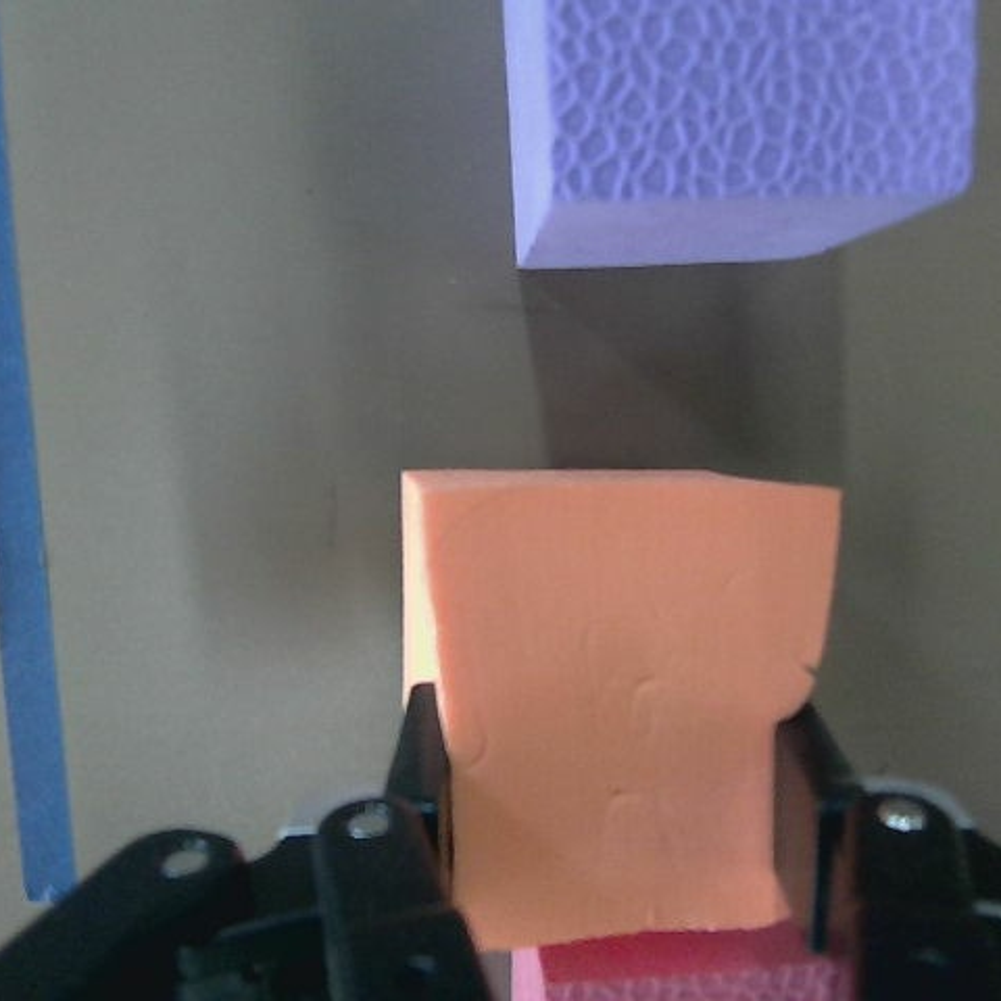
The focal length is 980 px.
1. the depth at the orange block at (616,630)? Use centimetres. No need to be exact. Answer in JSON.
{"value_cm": 13}
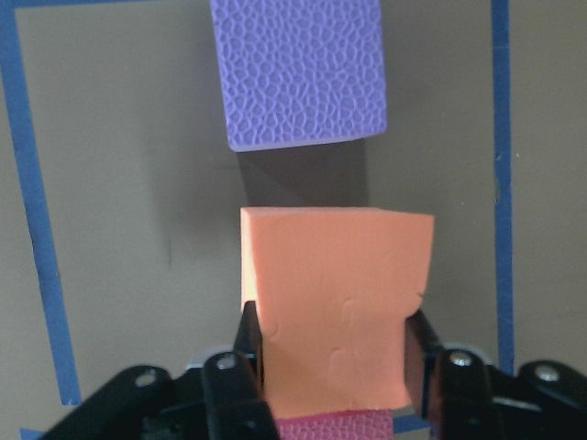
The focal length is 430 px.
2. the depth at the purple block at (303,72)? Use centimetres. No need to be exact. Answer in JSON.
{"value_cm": 15}
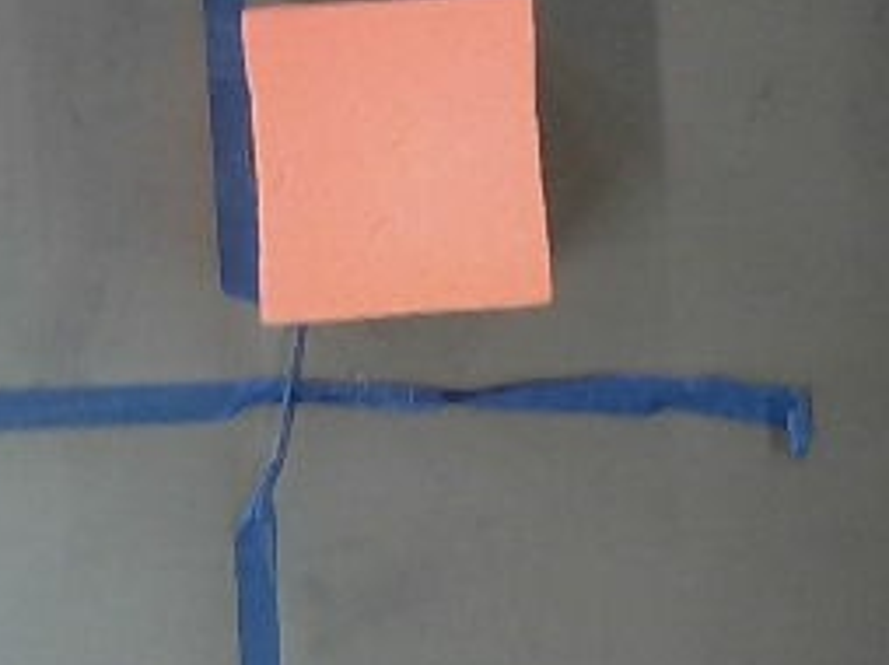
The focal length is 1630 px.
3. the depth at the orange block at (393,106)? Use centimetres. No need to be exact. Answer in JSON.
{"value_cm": 32}
